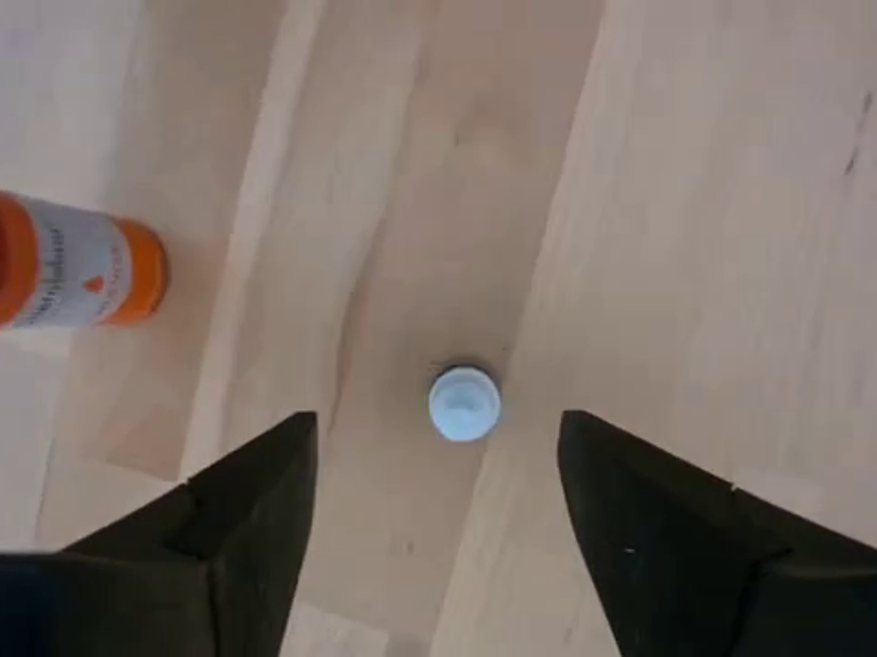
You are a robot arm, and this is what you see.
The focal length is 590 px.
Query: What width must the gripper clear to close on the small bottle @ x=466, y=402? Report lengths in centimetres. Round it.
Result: roughly 2 cm
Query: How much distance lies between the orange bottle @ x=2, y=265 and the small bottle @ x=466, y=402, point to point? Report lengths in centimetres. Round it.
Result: roughly 12 cm
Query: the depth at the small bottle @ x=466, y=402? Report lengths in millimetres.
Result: roughly 156 mm
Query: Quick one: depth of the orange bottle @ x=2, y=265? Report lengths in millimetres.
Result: roughly 135 mm
